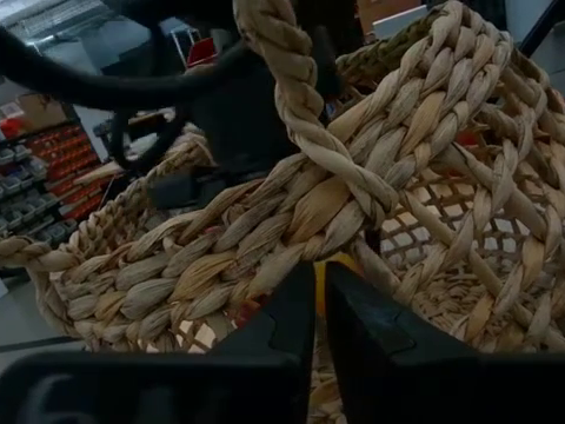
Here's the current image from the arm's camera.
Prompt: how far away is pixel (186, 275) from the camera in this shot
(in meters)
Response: Around 0.120 m.

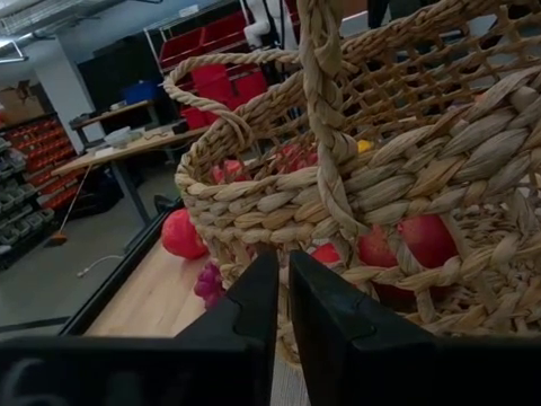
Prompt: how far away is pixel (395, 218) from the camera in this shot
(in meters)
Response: Around 0.120 m.

